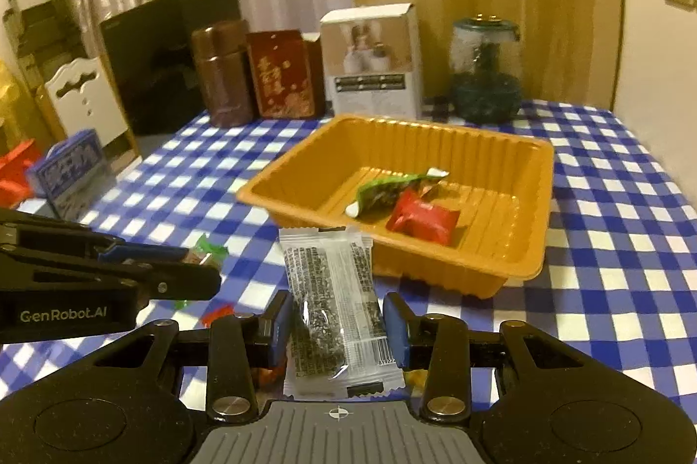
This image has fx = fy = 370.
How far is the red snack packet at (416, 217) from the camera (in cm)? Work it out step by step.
Physical span ≈ 6.0 cm
Edge pixels: (395, 207), (452, 234)
Span in pixels = √((452 − 395)² + (234 − 207)²) = 63 px
Distance from the camera = focal length × physical span / span in pixels = 370 × 6.0 / 63 = 35.2 cm
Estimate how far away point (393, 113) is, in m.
0.551
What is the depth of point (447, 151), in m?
0.409
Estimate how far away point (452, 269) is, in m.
0.263
